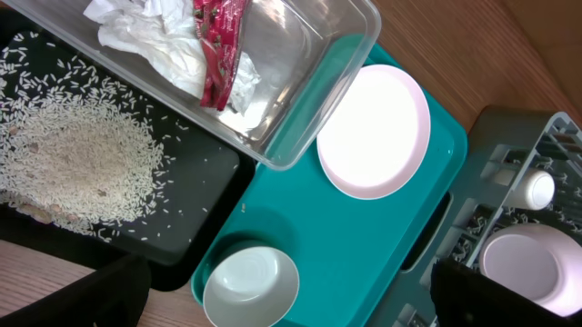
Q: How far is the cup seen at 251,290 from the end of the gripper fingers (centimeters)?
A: ~35.1 centimeters
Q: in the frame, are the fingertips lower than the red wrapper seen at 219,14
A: Yes
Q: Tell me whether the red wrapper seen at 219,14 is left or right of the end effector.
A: Left
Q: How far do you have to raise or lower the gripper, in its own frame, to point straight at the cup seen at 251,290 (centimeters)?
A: 26.7 centimeters down
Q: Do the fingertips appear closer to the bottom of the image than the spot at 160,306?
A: No
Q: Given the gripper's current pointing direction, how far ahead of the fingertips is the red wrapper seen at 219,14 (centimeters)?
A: ~24.8 centimeters
